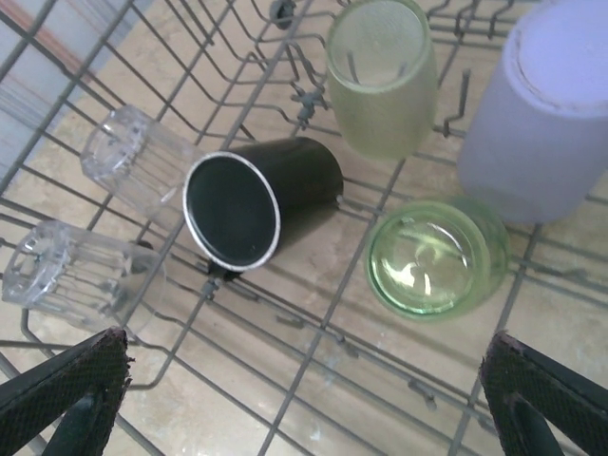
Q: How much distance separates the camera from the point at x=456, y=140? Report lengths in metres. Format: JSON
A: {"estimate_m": 0.34}
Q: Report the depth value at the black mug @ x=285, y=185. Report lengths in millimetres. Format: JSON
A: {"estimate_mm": 238}
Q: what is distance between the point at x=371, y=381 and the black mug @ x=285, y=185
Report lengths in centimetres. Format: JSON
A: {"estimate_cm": 17}
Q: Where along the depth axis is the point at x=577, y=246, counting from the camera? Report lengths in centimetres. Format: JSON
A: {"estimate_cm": 27}
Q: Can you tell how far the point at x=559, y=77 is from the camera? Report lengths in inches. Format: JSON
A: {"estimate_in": 6}
